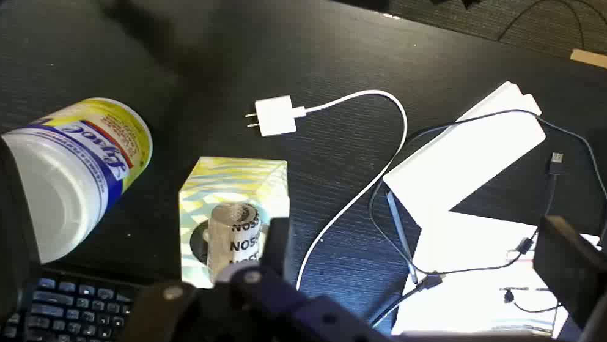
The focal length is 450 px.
**If you stretched a string from the spot at [571, 233] straight to the spot at [200, 219], how long would it be? Answer in inches.**
Around 14.8 in

**How much distance separates the camera from the spot at [283, 144]? Answer in inches.**
Around 22.9 in

**Estimate depth: the spot at [22, 90]. Answer in inches.**
Around 21.4 in

